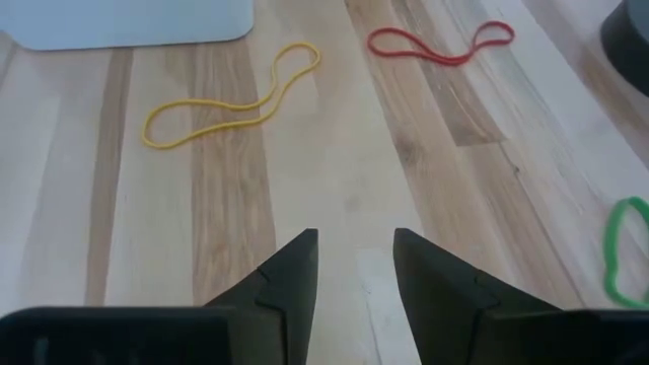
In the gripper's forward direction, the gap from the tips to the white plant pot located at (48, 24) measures 16 cm.
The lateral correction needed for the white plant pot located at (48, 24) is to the left.
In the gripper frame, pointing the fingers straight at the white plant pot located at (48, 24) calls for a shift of 21 cm left and 8 cm up.
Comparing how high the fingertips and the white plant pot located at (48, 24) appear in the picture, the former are lower.
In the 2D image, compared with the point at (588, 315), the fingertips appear higher.
